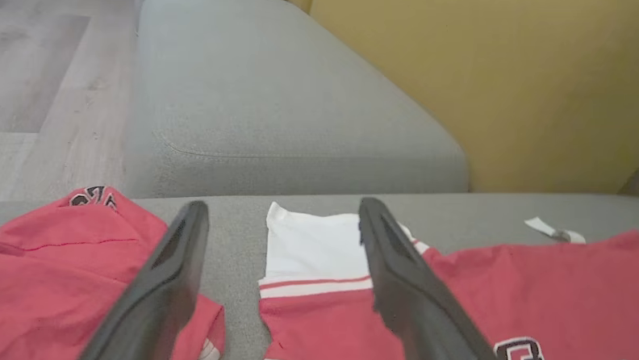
Query: For the log: distance between the yellow backrest at (490,31) and the grey sofa seat at (265,80)? [m] Leave out the unit.
Result: 0.421
Query: the depth at the jersey at (490,306)? [m] Leave out the unit.
Result: 0.335
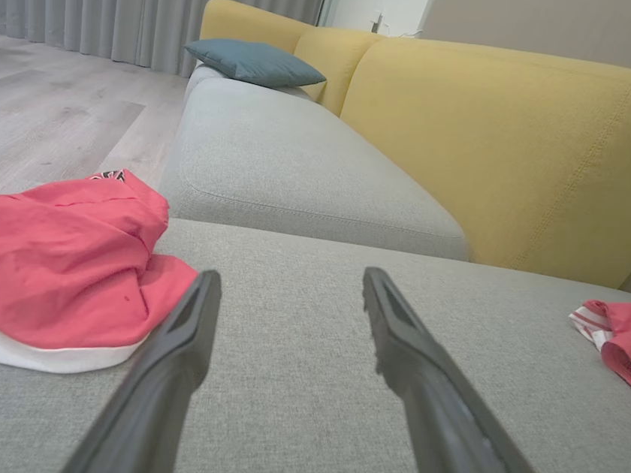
Query: For the log: distance between the point at (323,29) and the blue pillow at (256,64)? [m] Leave out the unit.
Result: 0.894
Query: the depth at the blue pillow at (256,64)? [m] Leave out the unit.
Result: 1.517
